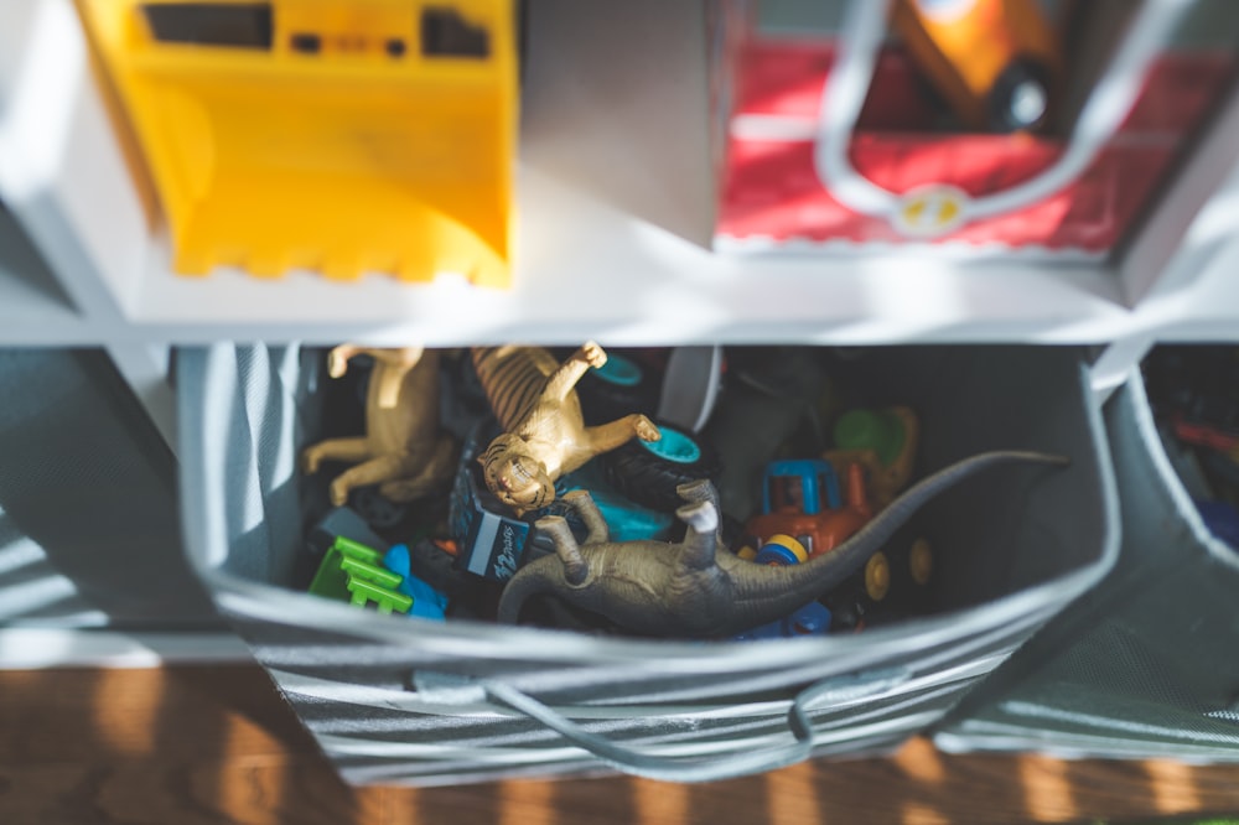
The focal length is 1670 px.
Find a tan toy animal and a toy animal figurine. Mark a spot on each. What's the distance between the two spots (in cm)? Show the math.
Tan toy animal: pixel (542, 421), depth ≈ 61.9 cm
Toy animal figurine: pixel (706, 565), depth ≈ 59.0 cm
Offset in the image plane ≈ 7.8 cm
Depth offset = 61.9 − 59.0 = 2.9 cm
Total distance = √(offset in the image plane² + depth offset²) = √(7.8² + 2.9²) = 8.3 cm
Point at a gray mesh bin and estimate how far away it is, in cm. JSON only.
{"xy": [616, 679], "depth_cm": 54.5}
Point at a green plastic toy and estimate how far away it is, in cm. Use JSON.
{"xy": [359, 579], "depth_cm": 62.6}
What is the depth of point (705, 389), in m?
0.682
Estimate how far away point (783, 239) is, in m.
0.561
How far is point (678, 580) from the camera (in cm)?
59.8
